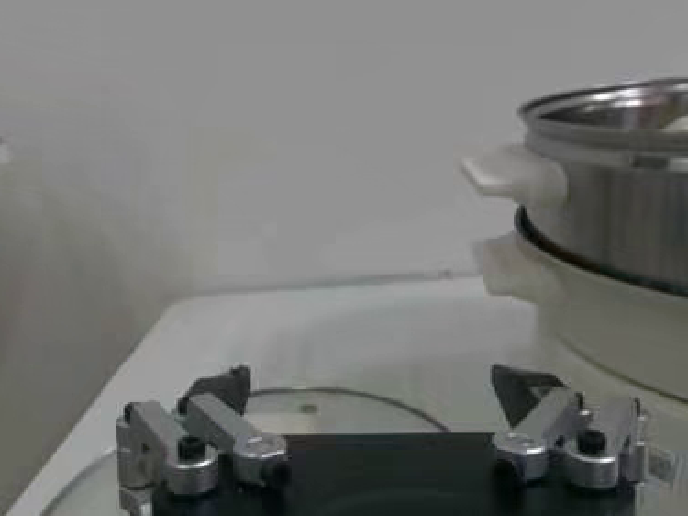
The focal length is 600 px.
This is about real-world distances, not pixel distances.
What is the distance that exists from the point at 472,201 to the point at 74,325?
1.698 feet

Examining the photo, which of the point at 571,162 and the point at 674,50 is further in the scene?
the point at 674,50

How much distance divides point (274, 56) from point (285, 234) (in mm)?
201

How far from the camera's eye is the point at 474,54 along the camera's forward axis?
632mm

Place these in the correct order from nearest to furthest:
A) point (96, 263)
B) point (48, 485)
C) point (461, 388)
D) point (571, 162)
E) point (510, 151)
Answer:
point (571, 162), point (510, 151), point (48, 485), point (461, 388), point (96, 263)

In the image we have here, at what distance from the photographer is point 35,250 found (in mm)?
732

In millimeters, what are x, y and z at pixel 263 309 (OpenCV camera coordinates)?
(-90, 56, 675)

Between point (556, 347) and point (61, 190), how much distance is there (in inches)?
23.30

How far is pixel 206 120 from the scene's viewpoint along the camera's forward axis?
2.196 feet

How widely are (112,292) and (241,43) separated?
1.123 feet

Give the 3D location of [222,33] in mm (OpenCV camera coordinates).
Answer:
(-130, -240, 637)

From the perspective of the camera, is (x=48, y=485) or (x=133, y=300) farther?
(x=133, y=300)

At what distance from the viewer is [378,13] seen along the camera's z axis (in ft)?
2.044

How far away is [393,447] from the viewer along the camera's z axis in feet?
0.560

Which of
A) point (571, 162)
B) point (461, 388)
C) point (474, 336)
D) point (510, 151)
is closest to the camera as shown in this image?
point (571, 162)

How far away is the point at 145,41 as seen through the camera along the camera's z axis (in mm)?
643

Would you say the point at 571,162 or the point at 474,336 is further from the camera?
the point at 474,336

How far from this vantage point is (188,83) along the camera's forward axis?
0.656 meters

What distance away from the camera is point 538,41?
62.4 cm

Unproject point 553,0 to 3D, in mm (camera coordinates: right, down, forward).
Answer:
(216, -265, 610)

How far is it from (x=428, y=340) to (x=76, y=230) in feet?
1.453

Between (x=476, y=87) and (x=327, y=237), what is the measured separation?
23.7 cm

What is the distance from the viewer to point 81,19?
0.638 m
